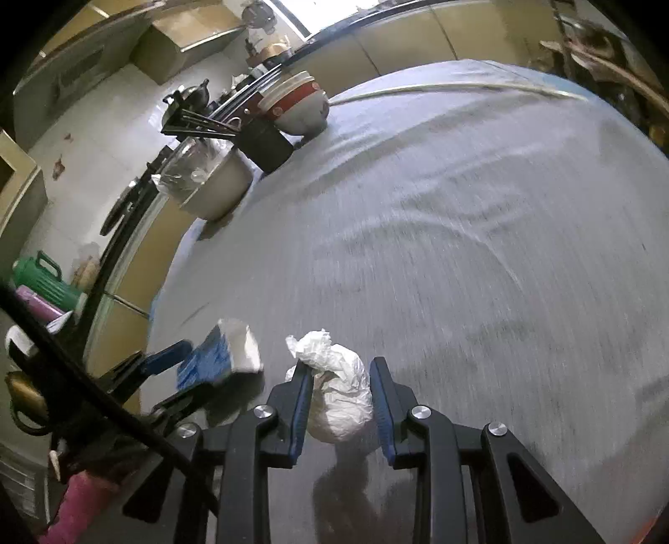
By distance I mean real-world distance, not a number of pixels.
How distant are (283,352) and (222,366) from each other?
0.052 meters

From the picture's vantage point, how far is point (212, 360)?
17.8 centimetres

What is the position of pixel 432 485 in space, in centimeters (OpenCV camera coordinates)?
(2.4, 4.8, 4.8)

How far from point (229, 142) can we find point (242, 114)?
2.015 feet

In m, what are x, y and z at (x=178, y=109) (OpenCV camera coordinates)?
(-0.711, -0.821, 0.747)

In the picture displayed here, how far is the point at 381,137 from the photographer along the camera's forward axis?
0.277m

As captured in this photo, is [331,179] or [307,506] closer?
[307,506]

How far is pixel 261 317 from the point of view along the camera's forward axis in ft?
0.778

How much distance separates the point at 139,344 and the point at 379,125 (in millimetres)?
698

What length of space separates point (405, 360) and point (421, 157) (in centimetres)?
19.5

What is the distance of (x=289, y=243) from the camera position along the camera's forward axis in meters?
0.269

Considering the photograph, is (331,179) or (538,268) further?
(331,179)

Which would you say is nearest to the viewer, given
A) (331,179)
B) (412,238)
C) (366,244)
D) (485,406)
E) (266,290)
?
(485,406)

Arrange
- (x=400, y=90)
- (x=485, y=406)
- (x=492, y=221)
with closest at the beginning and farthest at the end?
(x=485, y=406)
(x=492, y=221)
(x=400, y=90)

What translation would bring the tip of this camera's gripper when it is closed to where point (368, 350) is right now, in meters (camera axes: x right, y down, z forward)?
(0.018, -0.001, 0.034)

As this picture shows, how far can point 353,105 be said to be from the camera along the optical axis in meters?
0.392

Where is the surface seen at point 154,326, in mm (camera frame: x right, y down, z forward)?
(-367, 63, 412)

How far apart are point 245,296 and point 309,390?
0.645 feet

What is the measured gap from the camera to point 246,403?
0.199 meters

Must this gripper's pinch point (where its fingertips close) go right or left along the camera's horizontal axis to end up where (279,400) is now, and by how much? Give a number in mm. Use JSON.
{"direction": "left", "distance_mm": 24}

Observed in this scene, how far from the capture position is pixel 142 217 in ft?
1.701

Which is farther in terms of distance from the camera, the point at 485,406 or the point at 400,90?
the point at 400,90

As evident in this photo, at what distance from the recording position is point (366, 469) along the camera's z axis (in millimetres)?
125

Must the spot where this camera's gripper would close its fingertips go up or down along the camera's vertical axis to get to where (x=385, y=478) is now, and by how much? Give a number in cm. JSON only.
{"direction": "down", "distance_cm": 6.7}

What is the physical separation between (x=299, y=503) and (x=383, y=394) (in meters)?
0.120

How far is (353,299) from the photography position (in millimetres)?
188

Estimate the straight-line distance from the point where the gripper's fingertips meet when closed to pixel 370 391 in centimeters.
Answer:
2.4
